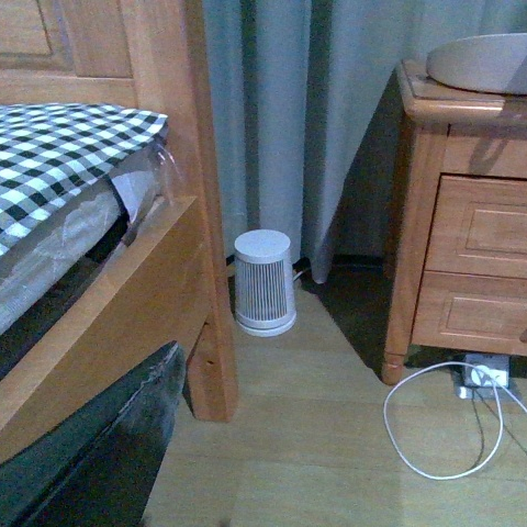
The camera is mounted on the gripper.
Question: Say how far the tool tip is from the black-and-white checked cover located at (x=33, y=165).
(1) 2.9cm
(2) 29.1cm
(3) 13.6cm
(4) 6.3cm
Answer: (2) 29.1cm

